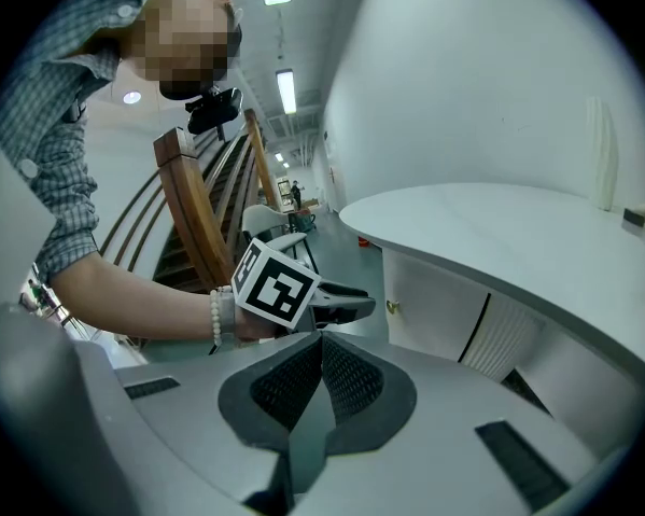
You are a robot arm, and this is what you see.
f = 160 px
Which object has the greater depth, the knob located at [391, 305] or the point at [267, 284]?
the knob located at [391, 305]
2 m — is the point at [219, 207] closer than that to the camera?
Yes
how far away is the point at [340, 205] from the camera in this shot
About 3.24 m from the camera.
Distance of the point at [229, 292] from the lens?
Depth: 0.19 m.
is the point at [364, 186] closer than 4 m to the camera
Yes
